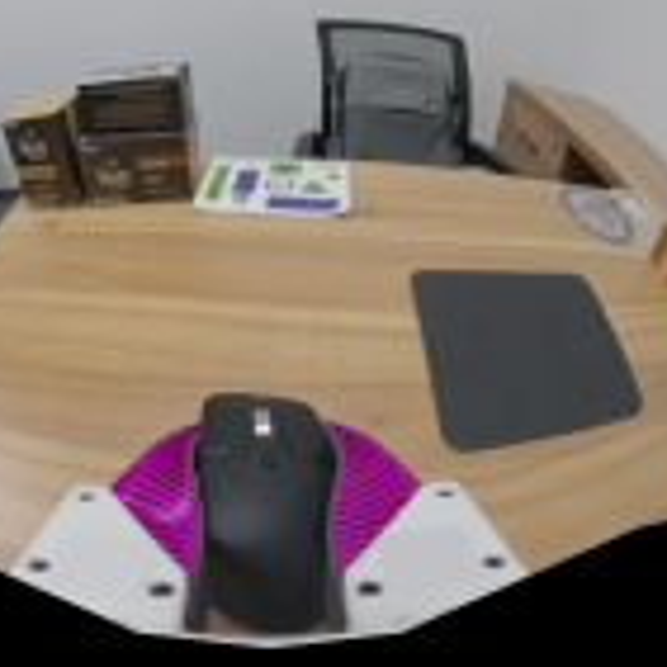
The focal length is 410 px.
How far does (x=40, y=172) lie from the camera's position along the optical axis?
1.343 ft

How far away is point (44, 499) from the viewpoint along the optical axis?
239 mm

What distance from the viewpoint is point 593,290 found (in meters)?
0.450

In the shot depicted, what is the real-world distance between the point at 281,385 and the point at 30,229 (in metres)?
0.407

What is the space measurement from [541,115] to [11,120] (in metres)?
1.291

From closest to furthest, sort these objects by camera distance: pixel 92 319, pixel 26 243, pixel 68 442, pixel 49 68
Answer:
pixel 68 442, pixel 92 319, pixel 26 243, pixel 49 68

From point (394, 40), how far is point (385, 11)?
56.2cm

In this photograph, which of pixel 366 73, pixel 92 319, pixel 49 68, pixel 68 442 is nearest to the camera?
pixel 68 442

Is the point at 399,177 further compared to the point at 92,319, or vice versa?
the point at 399,177

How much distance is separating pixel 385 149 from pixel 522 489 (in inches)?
31.37

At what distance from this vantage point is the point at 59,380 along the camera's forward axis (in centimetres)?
30.7

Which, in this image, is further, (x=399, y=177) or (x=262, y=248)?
(x=399, y=177)

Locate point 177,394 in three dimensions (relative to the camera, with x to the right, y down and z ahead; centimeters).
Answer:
(-12.5, 5.3, 32.0)

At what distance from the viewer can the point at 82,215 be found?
0.459 metres

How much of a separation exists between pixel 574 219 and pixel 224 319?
54.5cm

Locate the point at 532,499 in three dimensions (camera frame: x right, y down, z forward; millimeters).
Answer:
(164, 138, 287)

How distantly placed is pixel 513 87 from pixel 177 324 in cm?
135.2

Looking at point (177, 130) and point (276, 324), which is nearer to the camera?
point (276, 324)

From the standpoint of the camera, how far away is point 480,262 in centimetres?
46.4

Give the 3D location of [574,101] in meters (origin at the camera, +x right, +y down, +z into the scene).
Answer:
(0.900, -0.755, 1.101)

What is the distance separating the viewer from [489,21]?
1222 millimetres

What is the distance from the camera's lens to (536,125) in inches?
40.90

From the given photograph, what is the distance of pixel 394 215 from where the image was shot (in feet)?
1.666
